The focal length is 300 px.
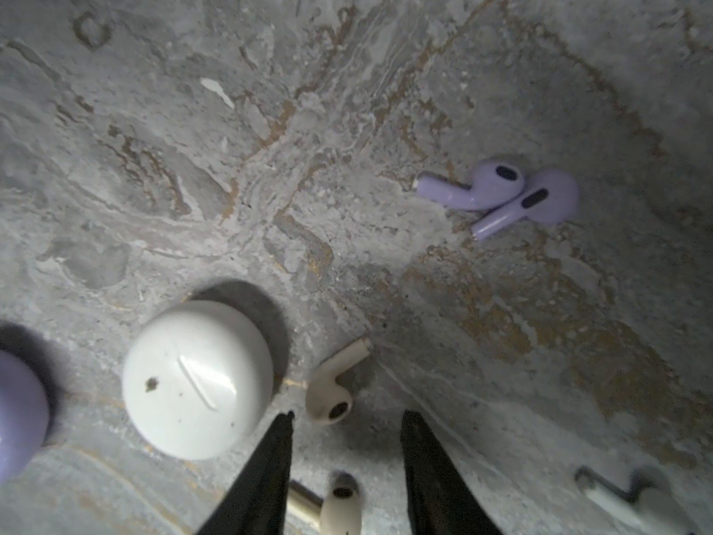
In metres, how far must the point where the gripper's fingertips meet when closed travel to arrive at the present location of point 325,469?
0.032

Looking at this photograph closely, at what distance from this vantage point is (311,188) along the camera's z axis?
105 millimetres

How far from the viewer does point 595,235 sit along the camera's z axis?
0.103 m

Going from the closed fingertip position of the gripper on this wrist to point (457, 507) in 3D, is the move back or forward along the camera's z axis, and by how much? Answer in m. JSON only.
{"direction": "back", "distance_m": 0.034}

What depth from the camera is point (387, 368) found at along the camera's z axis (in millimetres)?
110

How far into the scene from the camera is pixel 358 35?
0.328 feet

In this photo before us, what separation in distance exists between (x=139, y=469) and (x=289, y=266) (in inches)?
3.88

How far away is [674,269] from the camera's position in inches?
4.06

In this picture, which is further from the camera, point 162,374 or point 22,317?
point 22,317

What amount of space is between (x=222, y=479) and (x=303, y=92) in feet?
0.460

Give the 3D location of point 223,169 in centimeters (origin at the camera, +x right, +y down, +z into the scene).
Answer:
(-4.8, -3.3, 10.6)

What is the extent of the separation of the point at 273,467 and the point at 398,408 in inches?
2.08

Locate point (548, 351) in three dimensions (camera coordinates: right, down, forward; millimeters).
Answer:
(67, 27, 107)

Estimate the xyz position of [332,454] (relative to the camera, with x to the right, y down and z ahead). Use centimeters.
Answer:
(-0.9, 6.6, 11.4)

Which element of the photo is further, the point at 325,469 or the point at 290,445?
the point at 325,469

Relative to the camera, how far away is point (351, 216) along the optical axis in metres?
0.106

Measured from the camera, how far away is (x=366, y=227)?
0.106 m

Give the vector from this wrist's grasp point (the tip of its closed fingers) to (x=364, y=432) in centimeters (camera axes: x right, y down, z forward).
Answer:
(0.7, 0.9, 1.8)

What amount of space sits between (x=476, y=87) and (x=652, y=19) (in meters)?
0.057

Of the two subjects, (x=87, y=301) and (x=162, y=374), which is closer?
(x=162, y=374)

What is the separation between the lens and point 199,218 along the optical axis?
0.355 feet

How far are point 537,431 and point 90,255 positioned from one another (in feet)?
0.580

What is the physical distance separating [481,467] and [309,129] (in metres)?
0.130

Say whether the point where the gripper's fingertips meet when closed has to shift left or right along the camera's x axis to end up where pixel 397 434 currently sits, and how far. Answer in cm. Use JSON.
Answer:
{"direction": "right", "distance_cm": 1.9}

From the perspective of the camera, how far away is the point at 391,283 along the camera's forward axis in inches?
4.23
